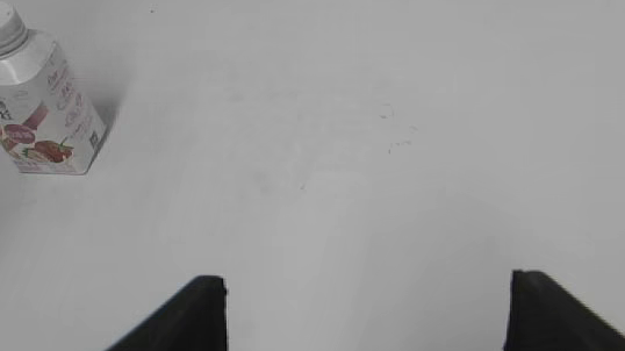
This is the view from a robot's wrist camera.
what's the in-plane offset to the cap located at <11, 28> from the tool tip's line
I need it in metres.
Left by 0.221 m and up by 0.020 m
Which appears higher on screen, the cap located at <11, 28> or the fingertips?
The cap located at <11, 28>
